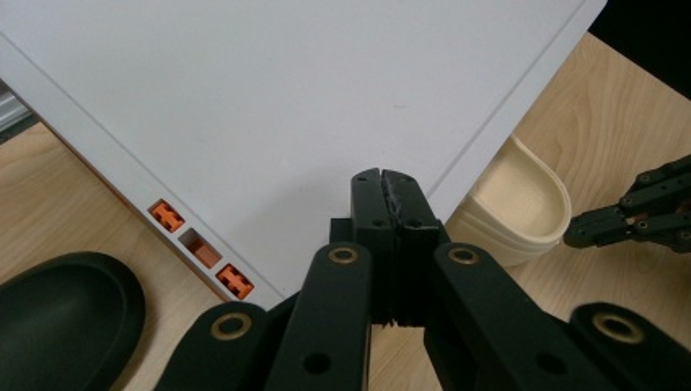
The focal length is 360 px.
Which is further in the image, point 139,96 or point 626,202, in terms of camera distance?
point 626,202

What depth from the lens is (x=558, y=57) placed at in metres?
0.157

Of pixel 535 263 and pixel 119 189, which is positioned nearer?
pixel 119 189

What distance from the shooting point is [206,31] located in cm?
12.6

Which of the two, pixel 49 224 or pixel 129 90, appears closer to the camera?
pixel 129 90

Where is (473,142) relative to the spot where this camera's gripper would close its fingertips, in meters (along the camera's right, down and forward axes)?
(0.037, -0.021, 0.018)

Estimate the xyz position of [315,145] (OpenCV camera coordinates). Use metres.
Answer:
(-0.010, -0.017, 0.118)

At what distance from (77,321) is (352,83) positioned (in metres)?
0.211

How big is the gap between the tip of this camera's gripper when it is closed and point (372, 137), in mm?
25

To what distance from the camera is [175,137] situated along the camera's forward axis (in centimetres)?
10.8

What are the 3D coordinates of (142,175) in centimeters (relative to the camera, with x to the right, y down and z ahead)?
(-5.8, -0.6, 10.1)

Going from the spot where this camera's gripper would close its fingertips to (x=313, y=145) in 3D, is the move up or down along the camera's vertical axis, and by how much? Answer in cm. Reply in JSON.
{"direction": "up", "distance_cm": 1.9}

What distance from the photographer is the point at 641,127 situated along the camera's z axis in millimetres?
409

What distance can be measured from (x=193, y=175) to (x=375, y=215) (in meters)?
0.059

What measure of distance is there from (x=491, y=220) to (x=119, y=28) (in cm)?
23.2

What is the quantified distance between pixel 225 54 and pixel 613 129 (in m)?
0.442

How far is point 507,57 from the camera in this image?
152mm

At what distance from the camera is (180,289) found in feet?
0.813

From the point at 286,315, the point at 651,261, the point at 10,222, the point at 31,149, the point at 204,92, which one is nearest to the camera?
the point at 286,315

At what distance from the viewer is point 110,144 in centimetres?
10.2

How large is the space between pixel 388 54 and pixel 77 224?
0.250 metres

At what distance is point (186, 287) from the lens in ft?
0.817

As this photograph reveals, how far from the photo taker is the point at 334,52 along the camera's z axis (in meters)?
0.134

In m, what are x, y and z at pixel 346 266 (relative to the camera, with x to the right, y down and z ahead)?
(0.000, 0.013, 0.067)

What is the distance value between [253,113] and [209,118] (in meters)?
0.014

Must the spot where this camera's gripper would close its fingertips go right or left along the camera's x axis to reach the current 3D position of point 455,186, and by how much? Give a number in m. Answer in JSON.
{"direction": "right", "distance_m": 0.028}

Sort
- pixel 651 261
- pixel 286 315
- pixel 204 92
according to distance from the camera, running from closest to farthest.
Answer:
pixel 286 315, pixel 204 92, pixel 651 261
